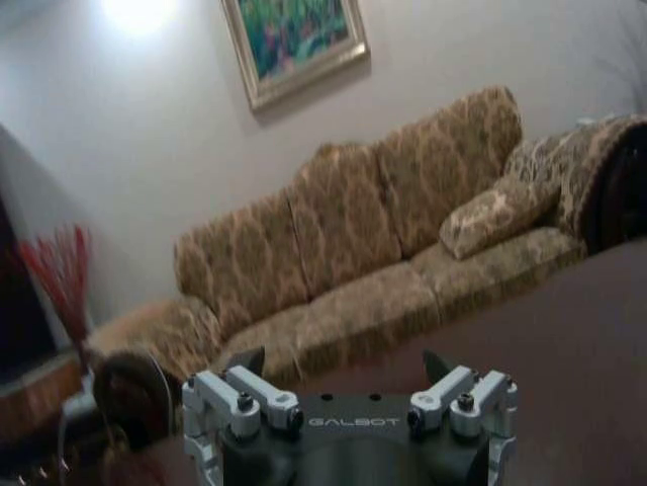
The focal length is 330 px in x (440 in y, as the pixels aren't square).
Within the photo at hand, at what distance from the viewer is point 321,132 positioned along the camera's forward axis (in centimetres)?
212.6

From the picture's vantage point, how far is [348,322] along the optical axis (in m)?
1.273

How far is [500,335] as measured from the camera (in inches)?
26.57

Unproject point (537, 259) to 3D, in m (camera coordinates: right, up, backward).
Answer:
(0.748, -0.027, -1.157)

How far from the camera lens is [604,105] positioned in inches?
78.44

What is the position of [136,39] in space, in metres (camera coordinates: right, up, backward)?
(-1.231, 1.023, -2.129)

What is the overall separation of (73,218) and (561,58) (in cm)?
329.4

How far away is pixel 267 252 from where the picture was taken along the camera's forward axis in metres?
1.886

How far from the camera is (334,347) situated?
4.067ft

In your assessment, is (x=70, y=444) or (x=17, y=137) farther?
(x=17, y=137)

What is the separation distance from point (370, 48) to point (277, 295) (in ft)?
4.194

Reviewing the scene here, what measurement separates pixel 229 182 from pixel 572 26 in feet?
7.350

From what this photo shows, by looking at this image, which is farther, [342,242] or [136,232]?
[136,232]

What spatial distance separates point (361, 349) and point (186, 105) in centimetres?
171.8

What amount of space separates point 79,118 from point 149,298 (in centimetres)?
101.5

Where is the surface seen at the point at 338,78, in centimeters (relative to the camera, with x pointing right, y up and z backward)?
(7.7, 81.3, -208.5)

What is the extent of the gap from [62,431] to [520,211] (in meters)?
2.109

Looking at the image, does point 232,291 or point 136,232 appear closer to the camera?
point 232,291

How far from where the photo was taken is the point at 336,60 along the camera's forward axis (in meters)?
2.057

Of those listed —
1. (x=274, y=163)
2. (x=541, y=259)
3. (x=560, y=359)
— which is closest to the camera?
(x=560, y=359)

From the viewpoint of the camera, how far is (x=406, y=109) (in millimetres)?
2079

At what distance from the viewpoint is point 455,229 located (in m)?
1.472

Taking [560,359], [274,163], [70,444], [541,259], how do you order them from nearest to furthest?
1. [560,359]
2. [541,259]
3. [70,444]
4. [274,163]
